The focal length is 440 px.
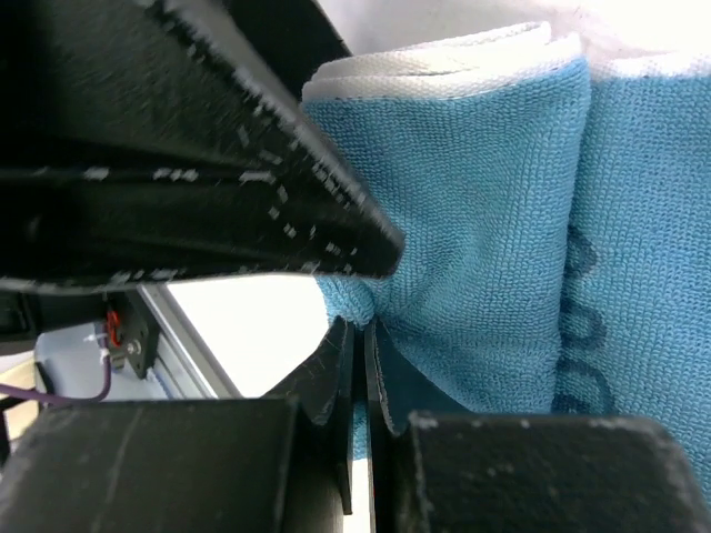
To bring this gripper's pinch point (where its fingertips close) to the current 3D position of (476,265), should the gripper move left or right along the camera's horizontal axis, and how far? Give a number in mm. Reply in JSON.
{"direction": "right", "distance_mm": 34}

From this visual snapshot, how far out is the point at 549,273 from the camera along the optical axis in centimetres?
12.3

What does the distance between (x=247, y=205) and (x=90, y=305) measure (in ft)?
1.249

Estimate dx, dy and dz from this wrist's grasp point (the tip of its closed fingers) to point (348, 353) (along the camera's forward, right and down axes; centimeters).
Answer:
(-4.2, -0.3, 0.2)

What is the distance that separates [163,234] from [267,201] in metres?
0.023

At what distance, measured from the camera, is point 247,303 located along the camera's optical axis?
27.1 cm

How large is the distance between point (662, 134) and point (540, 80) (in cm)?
3.5

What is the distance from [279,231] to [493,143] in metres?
0.061

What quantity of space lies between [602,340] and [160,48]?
129mm

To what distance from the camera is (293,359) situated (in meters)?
0.246

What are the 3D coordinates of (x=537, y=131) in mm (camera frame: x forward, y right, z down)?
(110, 44, -36)

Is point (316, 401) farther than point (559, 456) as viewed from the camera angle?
Yes

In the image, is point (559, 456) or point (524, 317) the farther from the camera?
point (524, 317)

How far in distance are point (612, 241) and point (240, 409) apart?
11.8 cm

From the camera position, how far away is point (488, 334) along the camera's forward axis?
13.1cm

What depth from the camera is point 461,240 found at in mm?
128

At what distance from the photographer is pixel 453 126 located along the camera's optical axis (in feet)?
0.365

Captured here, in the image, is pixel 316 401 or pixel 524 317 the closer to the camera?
pixel 316 401

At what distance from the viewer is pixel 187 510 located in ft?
0.096

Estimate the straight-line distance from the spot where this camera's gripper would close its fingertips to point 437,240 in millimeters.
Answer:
41

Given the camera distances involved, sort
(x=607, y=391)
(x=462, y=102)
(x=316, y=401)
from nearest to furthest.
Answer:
(x=316, y=401) → (x=462, y=102) → (x=607, y=391)

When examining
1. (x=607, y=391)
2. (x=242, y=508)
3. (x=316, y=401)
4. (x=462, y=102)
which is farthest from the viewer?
(x=607, y=391)

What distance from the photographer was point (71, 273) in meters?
0.081

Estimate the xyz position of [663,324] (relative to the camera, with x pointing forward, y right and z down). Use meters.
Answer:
(0.115, 0.080, 0.014)

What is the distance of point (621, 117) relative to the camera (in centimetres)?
11.2

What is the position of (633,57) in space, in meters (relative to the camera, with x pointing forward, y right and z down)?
(0.115, 0.072, -0.058)

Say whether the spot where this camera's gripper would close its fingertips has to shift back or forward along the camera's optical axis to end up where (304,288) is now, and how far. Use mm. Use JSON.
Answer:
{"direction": "forward", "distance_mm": 79}
